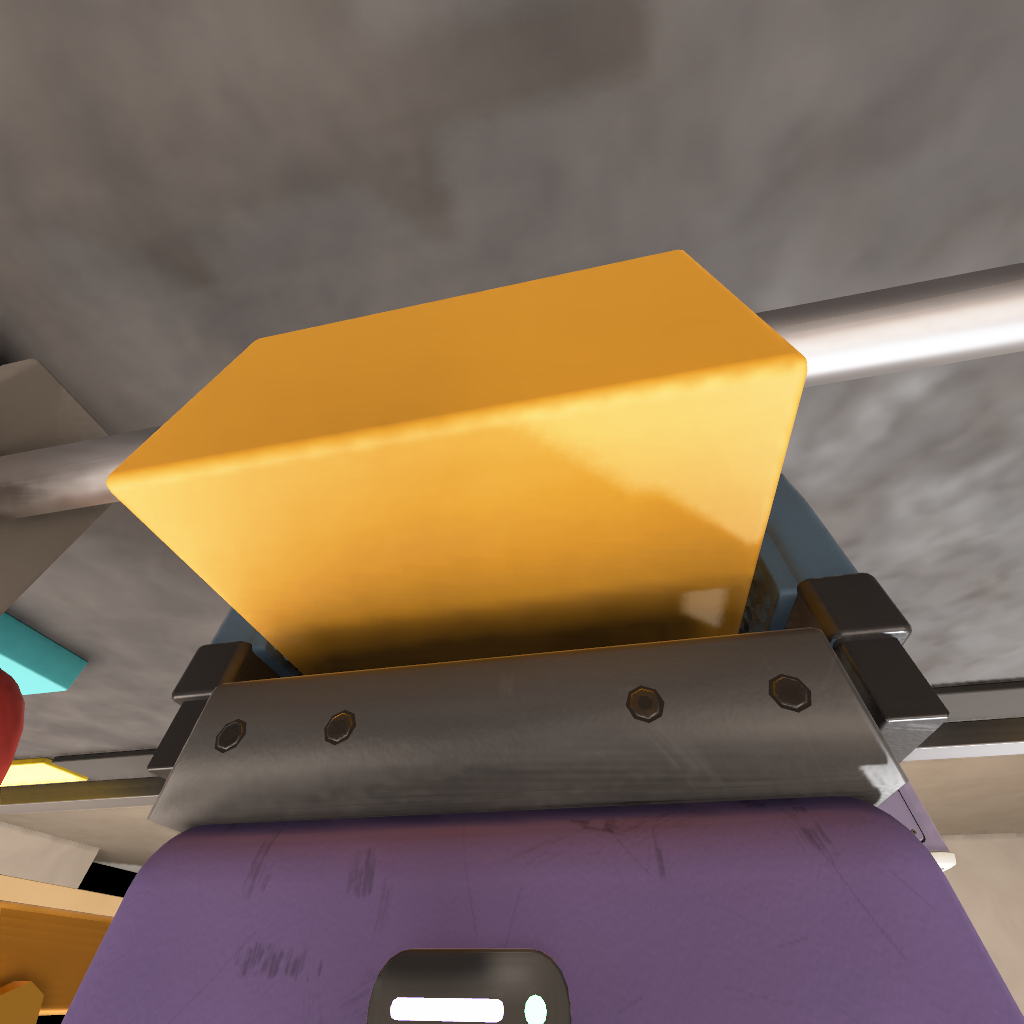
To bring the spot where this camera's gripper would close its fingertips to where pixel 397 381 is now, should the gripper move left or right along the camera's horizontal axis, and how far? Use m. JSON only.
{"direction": "left", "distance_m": 0.019}

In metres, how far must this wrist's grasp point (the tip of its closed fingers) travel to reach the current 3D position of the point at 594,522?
0.07

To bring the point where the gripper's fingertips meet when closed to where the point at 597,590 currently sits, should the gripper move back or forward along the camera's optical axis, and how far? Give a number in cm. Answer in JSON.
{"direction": "back", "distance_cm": 5.7}

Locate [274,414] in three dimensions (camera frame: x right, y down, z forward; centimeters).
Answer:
(-3.4, -1.4, 6.4)

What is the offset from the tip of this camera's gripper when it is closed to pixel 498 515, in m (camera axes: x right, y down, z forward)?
(-0.004, 0.002, -0.069)

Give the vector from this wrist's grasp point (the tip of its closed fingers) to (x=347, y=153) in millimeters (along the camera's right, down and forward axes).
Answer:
(-62, -128, 29)

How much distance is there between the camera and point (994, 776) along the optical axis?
3137 mm

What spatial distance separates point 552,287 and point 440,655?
0.240ft

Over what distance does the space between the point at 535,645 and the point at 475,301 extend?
66mm

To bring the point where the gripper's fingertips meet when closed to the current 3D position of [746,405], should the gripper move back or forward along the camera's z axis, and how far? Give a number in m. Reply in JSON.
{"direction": "back", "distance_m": 0.081}

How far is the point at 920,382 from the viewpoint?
220mm

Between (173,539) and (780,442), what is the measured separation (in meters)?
0.09

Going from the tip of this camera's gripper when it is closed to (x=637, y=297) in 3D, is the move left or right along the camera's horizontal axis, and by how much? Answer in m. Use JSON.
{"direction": "right", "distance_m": 0.017}

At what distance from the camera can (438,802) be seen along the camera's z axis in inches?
2.15

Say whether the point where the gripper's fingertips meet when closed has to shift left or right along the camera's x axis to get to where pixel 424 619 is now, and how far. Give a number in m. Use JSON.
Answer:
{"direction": "left", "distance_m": 0.018}

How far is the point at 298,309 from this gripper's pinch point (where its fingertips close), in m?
0.15

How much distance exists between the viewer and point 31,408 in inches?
5.75

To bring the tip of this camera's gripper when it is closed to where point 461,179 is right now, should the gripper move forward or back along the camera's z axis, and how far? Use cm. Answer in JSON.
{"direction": "forward", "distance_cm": 3.4}

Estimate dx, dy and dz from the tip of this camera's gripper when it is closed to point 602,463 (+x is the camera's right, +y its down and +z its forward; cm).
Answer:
(0.9, -0.5, -7.5)

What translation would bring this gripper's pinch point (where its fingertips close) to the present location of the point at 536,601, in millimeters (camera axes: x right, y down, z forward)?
(2, 17, -55)
